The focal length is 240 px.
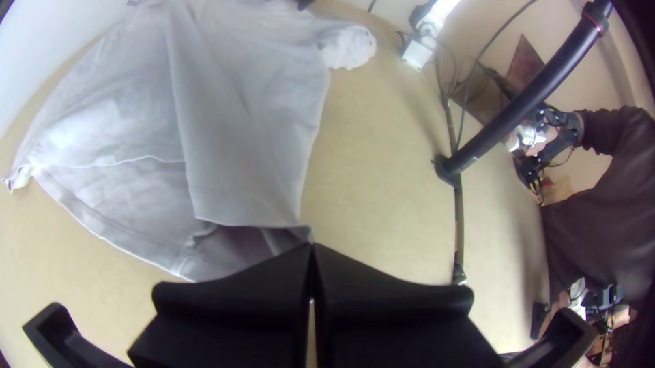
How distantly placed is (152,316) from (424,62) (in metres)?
0.65

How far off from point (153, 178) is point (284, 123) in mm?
151

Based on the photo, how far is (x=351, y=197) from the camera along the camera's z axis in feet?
0.79

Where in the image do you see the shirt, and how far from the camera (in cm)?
[245,123], 23.5 cm

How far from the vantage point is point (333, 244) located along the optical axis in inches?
8.36

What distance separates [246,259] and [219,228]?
36mm

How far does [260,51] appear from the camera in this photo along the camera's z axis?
0.31 meters

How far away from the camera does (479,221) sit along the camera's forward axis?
28.7 cm

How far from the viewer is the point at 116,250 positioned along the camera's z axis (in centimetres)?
15.0

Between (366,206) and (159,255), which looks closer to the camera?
(159,255)

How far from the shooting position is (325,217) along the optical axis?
222 millimetres

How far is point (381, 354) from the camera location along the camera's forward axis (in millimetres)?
33

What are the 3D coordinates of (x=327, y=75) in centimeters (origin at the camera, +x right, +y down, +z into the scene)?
(2.5, -16.6, 31.7)

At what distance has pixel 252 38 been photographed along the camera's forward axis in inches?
12.76

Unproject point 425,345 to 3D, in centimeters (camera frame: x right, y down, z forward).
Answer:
(2.2, 3.0, 3.3)

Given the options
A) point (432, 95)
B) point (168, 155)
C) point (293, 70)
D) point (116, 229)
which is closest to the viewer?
point (116, 229)

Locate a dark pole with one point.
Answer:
(531, 95)

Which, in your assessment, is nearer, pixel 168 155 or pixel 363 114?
pixel 168 155

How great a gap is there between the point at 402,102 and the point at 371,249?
27.0 cm
